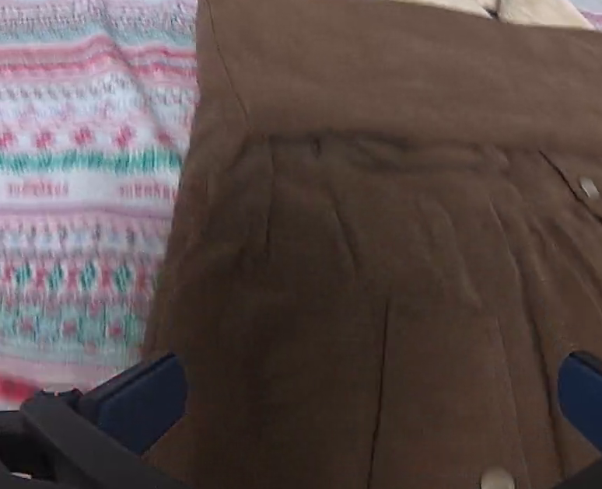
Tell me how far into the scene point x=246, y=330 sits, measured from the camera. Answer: Approximately 22.2 centimeters
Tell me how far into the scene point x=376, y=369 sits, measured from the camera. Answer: Approximately 21.2 centimeters
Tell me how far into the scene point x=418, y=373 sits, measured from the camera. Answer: Approximately 21.0 centimeters
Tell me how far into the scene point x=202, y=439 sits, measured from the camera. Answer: Approximately 18.6 centimeters
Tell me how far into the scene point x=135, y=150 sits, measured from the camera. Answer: Approximately 33.9 centimeters
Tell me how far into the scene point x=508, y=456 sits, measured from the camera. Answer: Approximately 18.4 centimeters
